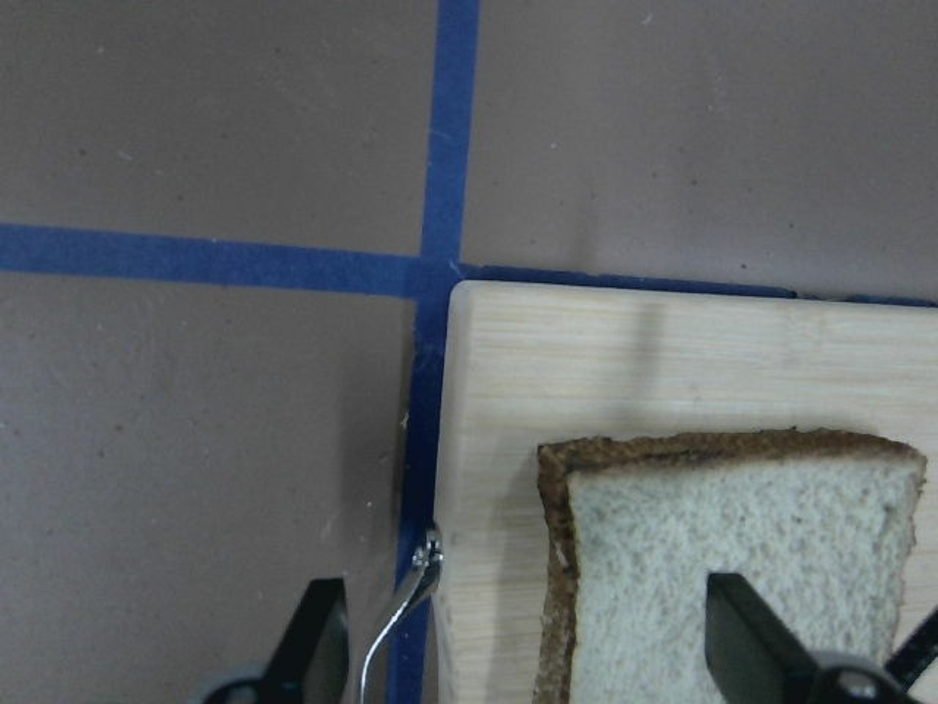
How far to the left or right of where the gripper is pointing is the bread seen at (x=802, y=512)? right 72 millimeters
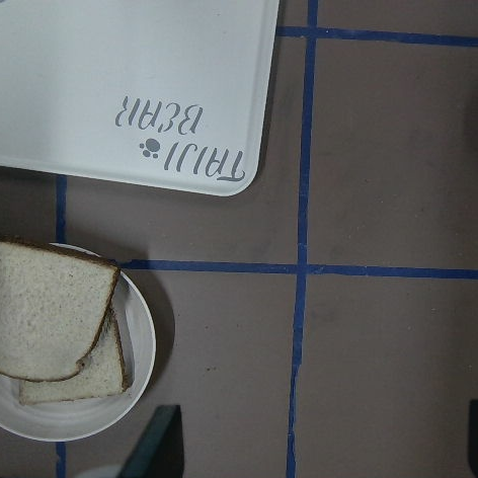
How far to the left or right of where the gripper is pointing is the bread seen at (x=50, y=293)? left 230 millimeters
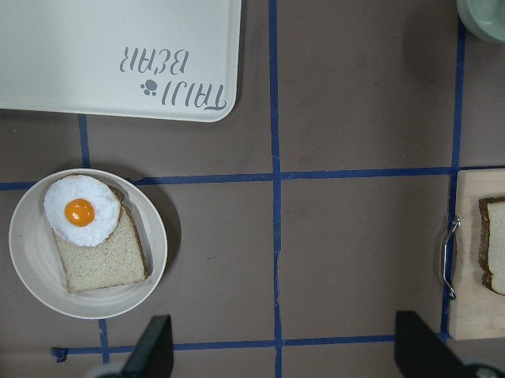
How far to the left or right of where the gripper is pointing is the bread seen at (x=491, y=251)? right 293 millimeters
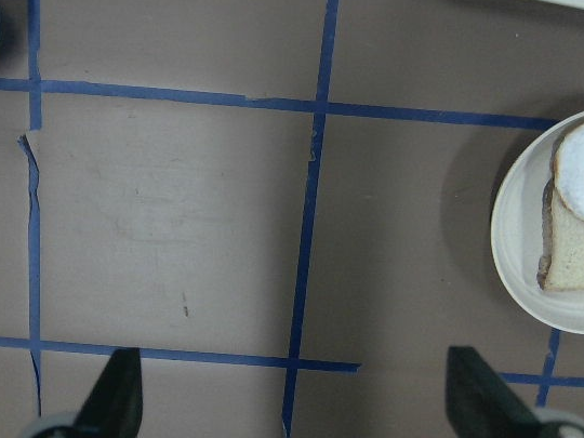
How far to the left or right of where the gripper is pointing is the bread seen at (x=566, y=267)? right 258 millimeters
